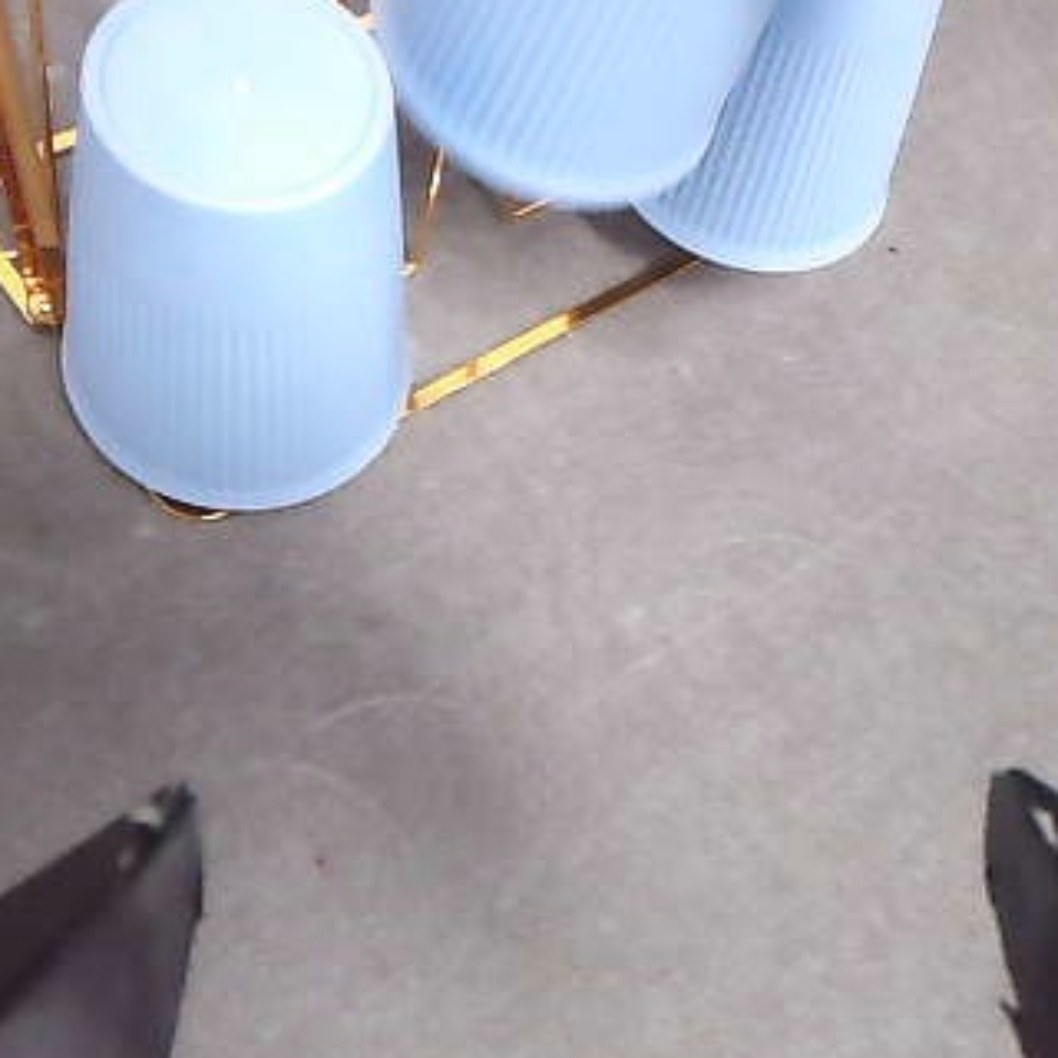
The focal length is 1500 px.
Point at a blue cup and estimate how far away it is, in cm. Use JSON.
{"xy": [236, 355], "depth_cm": 30.6}
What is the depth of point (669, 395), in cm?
44.5
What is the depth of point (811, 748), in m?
0.402
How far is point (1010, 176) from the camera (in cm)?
51.3
